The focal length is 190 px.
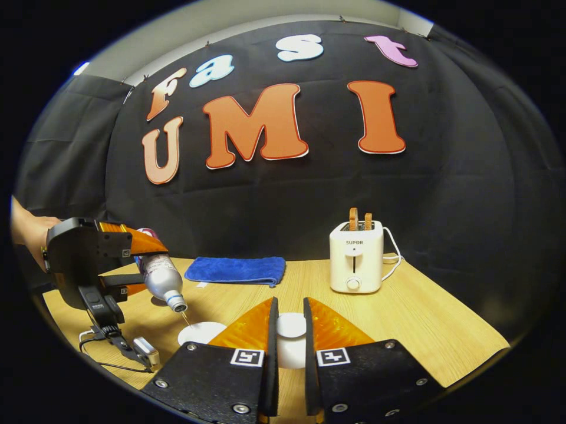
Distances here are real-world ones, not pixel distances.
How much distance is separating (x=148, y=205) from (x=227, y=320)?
72.6 centimetres

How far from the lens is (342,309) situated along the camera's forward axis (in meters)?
0.332

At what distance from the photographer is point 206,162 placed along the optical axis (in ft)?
2.106

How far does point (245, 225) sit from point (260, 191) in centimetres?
14.6

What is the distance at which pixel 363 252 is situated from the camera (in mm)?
357

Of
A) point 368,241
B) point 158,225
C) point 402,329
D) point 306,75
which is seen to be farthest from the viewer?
point 158,225

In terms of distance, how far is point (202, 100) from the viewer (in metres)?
0.606

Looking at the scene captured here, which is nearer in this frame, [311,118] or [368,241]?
[368,241]

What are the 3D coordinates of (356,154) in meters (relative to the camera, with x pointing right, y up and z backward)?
(0.224, 0.202, -0.523)

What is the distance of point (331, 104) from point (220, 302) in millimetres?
734

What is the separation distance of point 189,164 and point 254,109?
0.341 metres

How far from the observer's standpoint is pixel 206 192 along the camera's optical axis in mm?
663

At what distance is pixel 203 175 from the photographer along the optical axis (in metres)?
0.654

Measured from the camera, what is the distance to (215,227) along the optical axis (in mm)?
683

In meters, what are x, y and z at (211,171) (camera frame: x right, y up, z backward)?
(-0.261, 0.169, -0.643)

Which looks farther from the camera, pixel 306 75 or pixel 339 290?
pixel 306 75

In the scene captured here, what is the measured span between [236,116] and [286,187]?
0.352 m

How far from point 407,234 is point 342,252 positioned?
328mm

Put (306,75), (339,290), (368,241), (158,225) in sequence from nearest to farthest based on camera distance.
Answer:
1. (368,241)
2. (339,290)
3. (306,75)
4. (158,225)

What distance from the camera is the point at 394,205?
0.527m

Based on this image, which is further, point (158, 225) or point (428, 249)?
point (158, 225)

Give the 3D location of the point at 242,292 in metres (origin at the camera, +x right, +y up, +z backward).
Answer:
(-0.112, -0.248, -0.463)

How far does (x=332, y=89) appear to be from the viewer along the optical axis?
48.8cm
